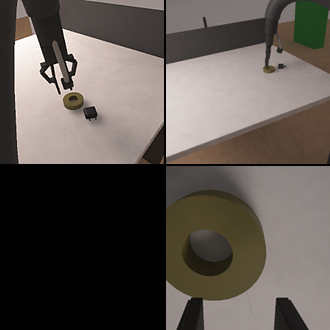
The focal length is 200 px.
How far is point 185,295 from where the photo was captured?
158 millimetres

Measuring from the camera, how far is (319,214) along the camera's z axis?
5.05 inches

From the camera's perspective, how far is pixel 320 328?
0.553 feet

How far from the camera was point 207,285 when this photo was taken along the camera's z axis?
13.0 cm

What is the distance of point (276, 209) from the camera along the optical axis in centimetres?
12.7

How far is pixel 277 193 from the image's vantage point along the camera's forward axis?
123 mm

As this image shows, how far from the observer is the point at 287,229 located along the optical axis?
0.13 m

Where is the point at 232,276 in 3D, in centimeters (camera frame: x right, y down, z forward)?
(-1.0, 1.8, 12.6)

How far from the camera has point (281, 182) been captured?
12.0 cm

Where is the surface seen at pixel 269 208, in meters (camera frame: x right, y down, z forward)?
(0.013, -0.025, 0.127)

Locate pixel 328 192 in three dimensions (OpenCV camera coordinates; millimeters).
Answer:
(47, -33, 123)

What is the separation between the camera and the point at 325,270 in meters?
0.15
